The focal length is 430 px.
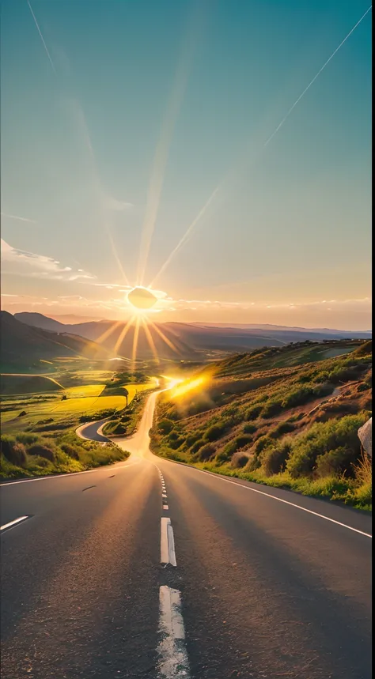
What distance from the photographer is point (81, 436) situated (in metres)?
70.9

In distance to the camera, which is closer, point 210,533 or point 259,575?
point 259,575

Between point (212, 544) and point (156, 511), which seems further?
point (156, 511)

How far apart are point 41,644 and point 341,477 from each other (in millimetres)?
13852

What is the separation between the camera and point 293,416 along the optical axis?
31.8 m

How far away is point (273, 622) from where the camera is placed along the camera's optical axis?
4.41 meters

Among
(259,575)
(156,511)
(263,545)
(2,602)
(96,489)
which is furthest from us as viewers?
(96,489)

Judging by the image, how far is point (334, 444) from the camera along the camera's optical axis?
1808 centimetres

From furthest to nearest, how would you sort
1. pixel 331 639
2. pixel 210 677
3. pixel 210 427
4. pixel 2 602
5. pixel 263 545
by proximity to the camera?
pixel 210 427
pixel 263 545
pixel 2 602
pixel 331 639
pixel 210 677

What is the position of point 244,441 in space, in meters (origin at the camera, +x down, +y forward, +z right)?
(8.44, 35.19, 4.74)

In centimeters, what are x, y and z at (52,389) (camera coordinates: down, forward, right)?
(523, 4466, -1415)

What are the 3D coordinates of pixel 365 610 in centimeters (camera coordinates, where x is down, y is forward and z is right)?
(304, 477, 200)

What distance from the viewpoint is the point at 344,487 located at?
14.6 meters

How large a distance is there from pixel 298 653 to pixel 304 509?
8.44 meters

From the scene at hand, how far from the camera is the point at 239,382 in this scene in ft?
238

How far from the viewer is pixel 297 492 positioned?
16156mm

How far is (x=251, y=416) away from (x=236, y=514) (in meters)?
32.5

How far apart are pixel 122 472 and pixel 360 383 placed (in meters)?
17.0

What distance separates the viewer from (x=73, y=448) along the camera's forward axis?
3038 cm

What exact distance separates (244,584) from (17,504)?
742 centimetres

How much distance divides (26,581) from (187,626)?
8.04 ft

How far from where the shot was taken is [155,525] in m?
9.50
